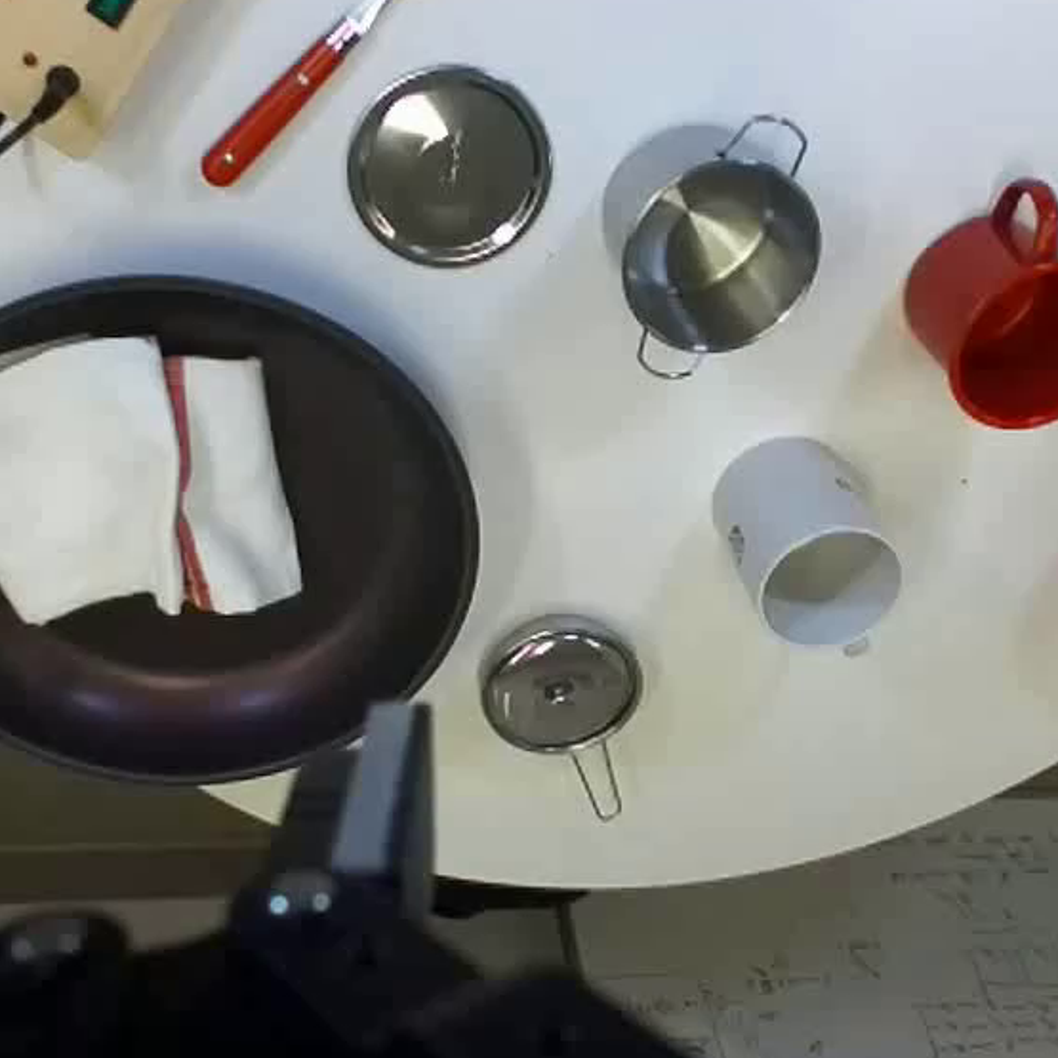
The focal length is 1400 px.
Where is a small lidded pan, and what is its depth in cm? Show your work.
Position in the image: (561, 687)
Edges: (538, 751), (627, 646)
Size in pixels = √((627 − 538)² + (751 − 646)²) = 138 px
Real size ≈ 9.1 cm
Depth = focal length × real size ÷ size in pixels = 1400 × 9.1 ÷ 138 = 92.3 cm
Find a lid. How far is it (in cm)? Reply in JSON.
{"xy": [448, 166], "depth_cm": 67.5}
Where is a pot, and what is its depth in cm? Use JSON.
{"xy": [727, 256], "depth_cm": 66.3}
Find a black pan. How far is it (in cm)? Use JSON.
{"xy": [393, 408], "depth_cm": 72.4}
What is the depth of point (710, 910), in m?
1.756
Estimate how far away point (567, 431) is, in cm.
76.9
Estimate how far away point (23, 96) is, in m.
0.608
